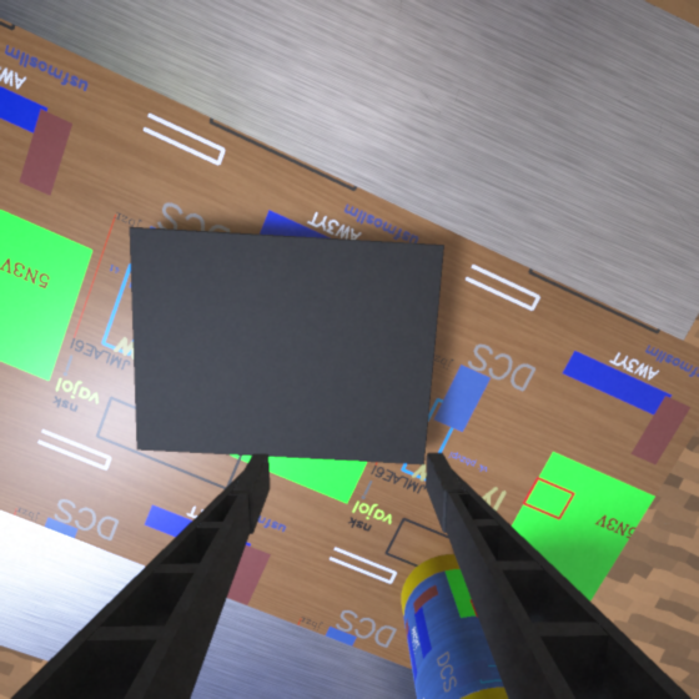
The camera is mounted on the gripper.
The camera's distance to the spot at pixel [4, 16] comes out to 22cm.
Between the spot at pixel [561, 370] and the box located at [283, 345], the distance is 18cm.
The distance from the camera to the box located at [283, 345] is 22cm.
The depth at the spot at pixel [541, 398] is 25cm.
From the spot at pixel [541, 398] to the spot at pixel [4, 16] it is 39cm.
Looking through the camera, the spot at pixel [508, 256] is about 24cm away.
The spot at pixel [561, 370] is at a depth of 25cm.
In this image, the depth of the spot at pixel [255, 99] is roughly 22cm.
